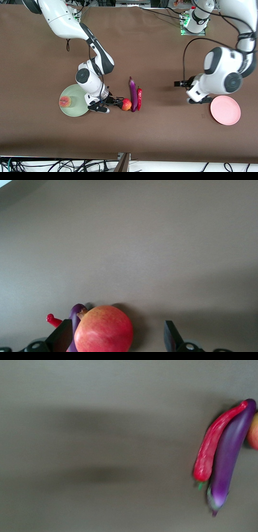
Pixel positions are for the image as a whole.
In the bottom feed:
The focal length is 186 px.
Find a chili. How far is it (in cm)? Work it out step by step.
Pixel: (211, 443)
Opposite edges: (195, 478), (232, 408)
Size in pixels = √((232 − 195)² + (478 − 408)²) = 79 px
True size ≈ 14.2 cm
Distance from the camera = focal length × true size ÷ size in pixels = 186 × 14.2 ÷ 79 = 33.4 cm
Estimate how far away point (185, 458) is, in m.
0.373
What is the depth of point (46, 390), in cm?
28.7
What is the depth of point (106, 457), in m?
0.348
